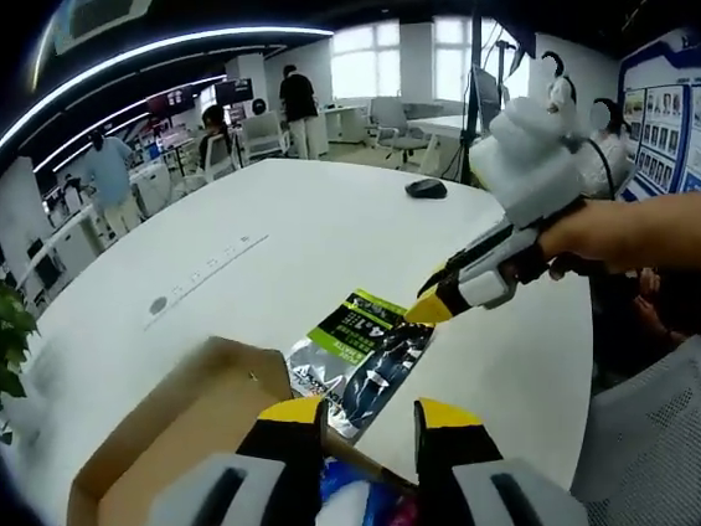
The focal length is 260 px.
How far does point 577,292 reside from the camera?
29.5cm

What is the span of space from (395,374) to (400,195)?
452 millimetres

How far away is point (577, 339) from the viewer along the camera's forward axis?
9.13 inches

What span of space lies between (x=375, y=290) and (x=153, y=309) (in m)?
0.38

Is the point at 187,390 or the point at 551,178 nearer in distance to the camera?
the point at 551,178

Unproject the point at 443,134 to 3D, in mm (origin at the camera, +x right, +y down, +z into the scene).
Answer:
(686, -994, 1736)

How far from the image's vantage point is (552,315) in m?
0.27

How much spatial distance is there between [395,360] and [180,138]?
126.54 inches

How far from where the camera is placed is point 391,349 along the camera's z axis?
0.866ft

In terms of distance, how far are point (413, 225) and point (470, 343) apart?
0.881 ft

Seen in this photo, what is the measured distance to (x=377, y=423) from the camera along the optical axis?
0.666 feet

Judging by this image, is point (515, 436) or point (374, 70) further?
point (374, 70)

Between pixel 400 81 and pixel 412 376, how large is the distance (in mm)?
4768

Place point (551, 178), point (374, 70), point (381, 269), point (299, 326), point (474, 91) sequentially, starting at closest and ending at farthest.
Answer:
point (551, 178) < point (299, 326) < point (381, 269) < point (474, 91) < point (374, 70)

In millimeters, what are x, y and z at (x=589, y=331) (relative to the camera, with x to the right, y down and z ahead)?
(324, 89, 235)

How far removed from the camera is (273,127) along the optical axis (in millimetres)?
2661

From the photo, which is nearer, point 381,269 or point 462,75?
point 381,269

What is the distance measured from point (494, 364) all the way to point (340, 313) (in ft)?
0.62

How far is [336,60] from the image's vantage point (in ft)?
12.84

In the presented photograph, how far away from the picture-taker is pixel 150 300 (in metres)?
0.37

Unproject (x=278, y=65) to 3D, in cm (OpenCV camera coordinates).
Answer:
(-162.9, -423.4, 425.6)

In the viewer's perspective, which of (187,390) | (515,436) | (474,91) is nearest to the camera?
(515,436)

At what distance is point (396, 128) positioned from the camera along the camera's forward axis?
96.87 inches
